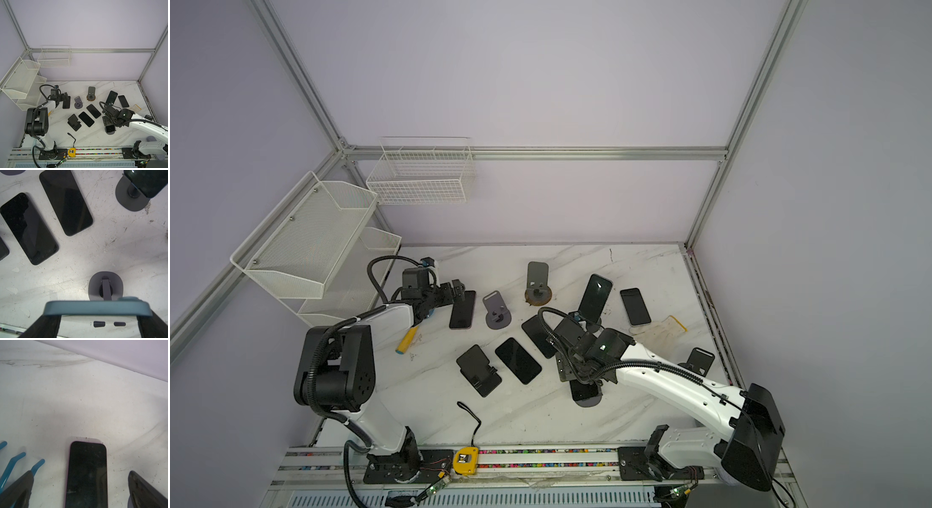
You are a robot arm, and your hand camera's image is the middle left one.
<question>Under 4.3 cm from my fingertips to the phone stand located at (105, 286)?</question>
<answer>no</answer>
